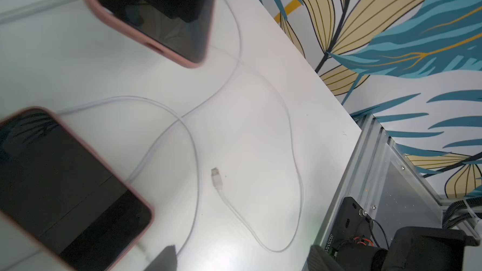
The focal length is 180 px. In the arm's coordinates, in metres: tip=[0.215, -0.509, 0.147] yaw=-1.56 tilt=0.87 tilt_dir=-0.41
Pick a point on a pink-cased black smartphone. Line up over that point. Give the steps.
Pink-cased black smartphone: at (52, 187)
Going straight down, the gripper lands at: (191, 229)
Offset right in the picture ≈ -0.126 m
Offset up in the picture ≈ 0.038 m
Picture right, in the arm's axes = (cos(yaw), sin(yaw)) = (cos(-1.56), sin(-1.56)) = (0.011, -1.000)
Picture up, in the arm's axes = (-sin(yaw), cos(yaw)) = (1.000, 0.011)
Move = offset right × picture right + offset up × picture up = -0.126 × (0.011, -1.000) + 0.038 × (1.000, 0.011) = (0.037, 0.126) m
Goal = tip + move = (0.215, -0.509) + (0.037, 0.126) = (0.252, -0.383) m
Distance to move = √(0.037² + 0.126²) = 0.131 m
Lined up already (within 0.02 m)? 0.131 ≥ 0.02, so no
